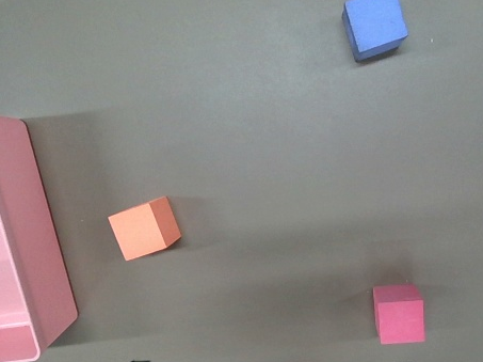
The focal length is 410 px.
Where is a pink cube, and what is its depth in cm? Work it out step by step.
Position in the image: (399, 304)
Opposite edges: (397, 286), (401, 342)
Size in pixels = sqrt((401 - 397)^2 + (342 - 286)^2) = 56 px
True size: about 7.5 cm
Distance = focal length * true size / size in pixels = 410 * 7.5 / 56 = 54.9 cm
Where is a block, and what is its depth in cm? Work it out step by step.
Position in the image: (373, 16)
Opposite edges: (347, 32), (402, 14)
Size in pixels = sqrt((402 - 347)^2 + (32 - 14)^2) = 58 px
True size: about 6.3 cm
Distance = focal length * true size / size in pixels = 410 * 6.3 / 58 = 44.5 cm
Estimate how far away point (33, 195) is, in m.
0.560
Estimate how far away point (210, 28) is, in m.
0.534
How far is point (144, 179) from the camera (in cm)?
57.8
